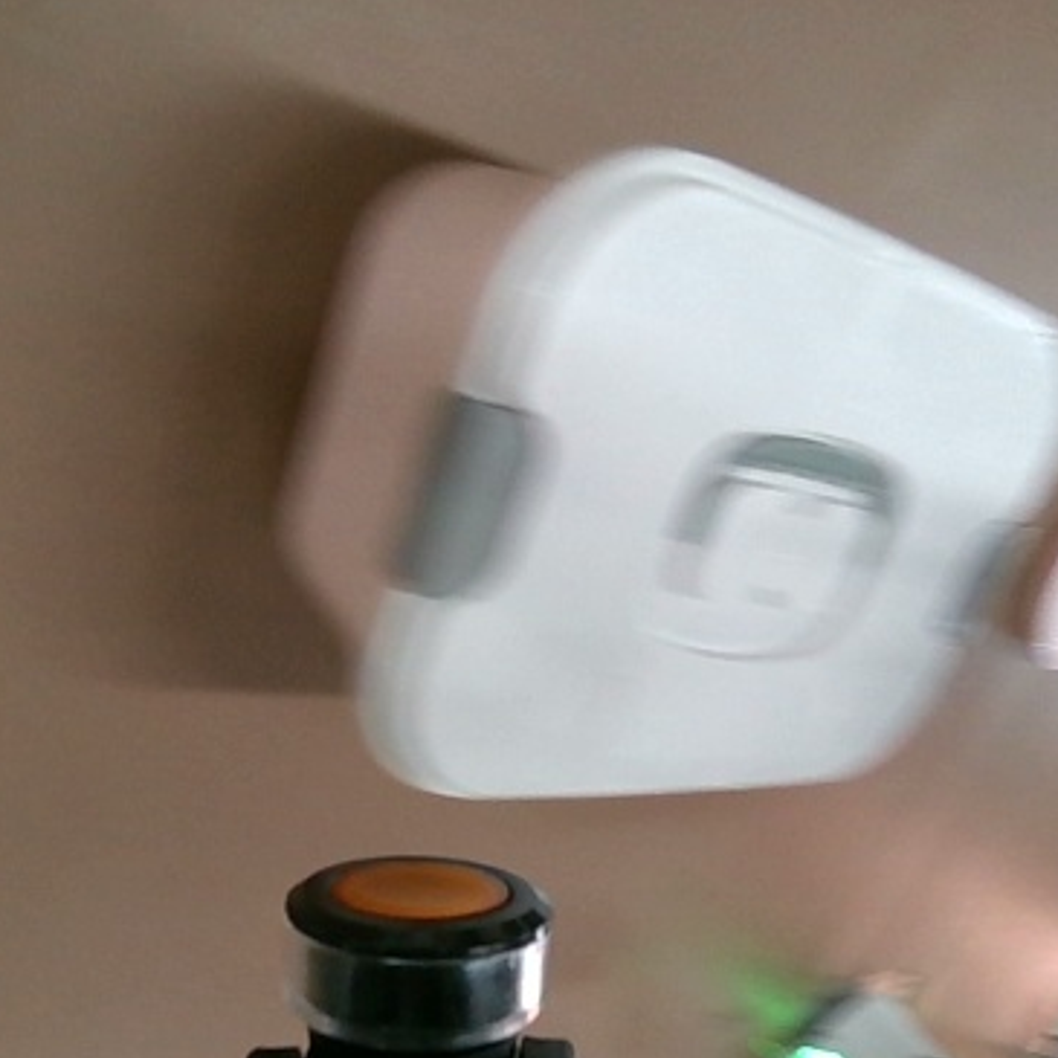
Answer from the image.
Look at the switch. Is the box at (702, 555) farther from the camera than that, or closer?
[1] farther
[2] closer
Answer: [1] farther
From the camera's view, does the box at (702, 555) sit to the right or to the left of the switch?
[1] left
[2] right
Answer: [2] right
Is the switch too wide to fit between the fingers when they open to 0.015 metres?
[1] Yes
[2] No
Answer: [1] Yes
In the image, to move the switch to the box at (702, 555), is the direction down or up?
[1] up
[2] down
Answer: [1] up
